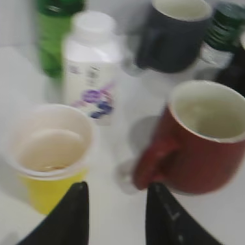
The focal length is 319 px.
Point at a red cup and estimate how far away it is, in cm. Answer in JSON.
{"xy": [203, 140], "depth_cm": 26.1}
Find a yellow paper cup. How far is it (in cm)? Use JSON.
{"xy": [51, 156], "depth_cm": 28.5}
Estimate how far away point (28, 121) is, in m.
0.269
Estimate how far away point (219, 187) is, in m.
0.302
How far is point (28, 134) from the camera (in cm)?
26.7
